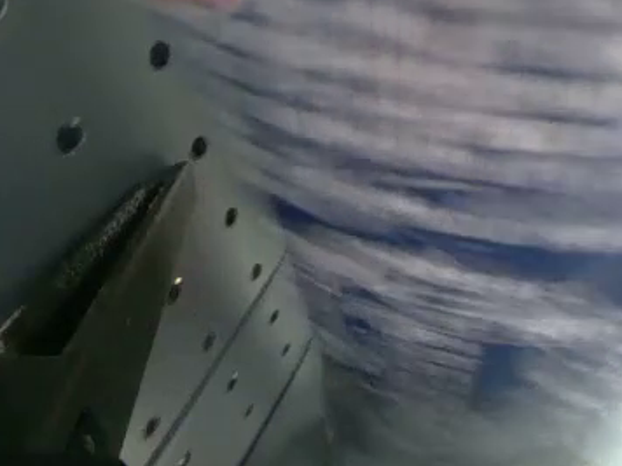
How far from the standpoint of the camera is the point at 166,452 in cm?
14.8

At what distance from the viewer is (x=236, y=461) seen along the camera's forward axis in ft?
0.609

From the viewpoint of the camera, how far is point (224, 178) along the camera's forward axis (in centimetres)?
13.7

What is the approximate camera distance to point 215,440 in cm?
16.9

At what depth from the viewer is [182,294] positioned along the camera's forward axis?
134 mm

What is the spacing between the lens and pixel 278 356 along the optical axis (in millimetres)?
192

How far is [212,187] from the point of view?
0.133 meters

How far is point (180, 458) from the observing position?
0.156m
